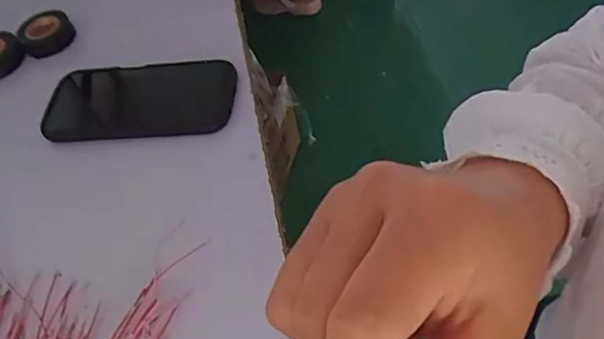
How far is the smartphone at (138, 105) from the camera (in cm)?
50.8
